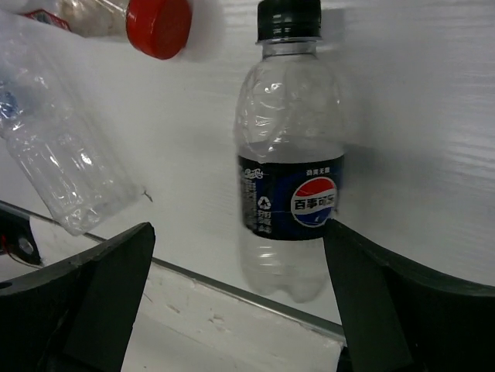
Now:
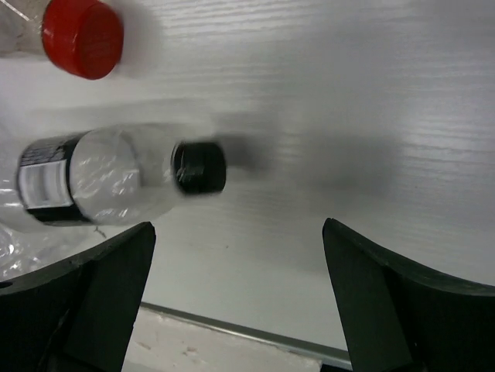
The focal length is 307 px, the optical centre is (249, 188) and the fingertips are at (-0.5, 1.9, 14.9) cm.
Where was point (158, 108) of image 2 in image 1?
[213, 90]
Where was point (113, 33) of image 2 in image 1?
[183, 20]
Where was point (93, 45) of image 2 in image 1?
[166, 29]
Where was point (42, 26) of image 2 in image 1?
[127, 10]
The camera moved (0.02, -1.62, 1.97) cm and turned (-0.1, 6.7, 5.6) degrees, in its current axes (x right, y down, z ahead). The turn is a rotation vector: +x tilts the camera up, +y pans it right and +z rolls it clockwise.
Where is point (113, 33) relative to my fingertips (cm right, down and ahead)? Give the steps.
Match in image 1: (183, 20)
Lens distortion: small, but the parallax is too slight for a reliable depth
Depth by eye ≈ 16.5 cm
Right of the camera = (x - centre x) * depth / focal length = (113 - 249) * 16.5 / 307 = -7.3 cm
Down from the camera = (y - centre y) * depth / focal length = (33 - 188) * 16.5 / 307 = -8.3 cm
Offset = (right, down, depth) - fingertips = (-7.3, -8.3, 16.5) - (-0.5, 1.9, 14.9) = (-6.8, -10.2, 1.6) cm
Between the fingers? no
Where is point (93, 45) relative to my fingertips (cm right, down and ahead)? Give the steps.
Match in image 1: (166, 29)
Lens distortion: small
Corrected for the turn = (166, 29) rotated by (0.1, -6.7, -5.6) degrees = (110, 33)
Disparity in x = 110 - 93 = 17 px
Pixels from centre = 110 - 249 = -139 px
Depth = (focal length * move right - pixels from centre * move ahead) / disparity = (307 * 0.02 - (-139) * 1.97) / 17 = (6.14 - (-273.83)) / 17 = 279.97 / 17 = 16.5 cm
Right of the camera ≈ -8.5 cm
Down from the camera ≈ -7.8 cm
Offset = (right, down, depth) - fingertips = (-8.5, -7.8, 16.5) - (-0.5, 1.9, 14.9) = (-8.0, -9.7, 1.6) cm
Between the fingers? no
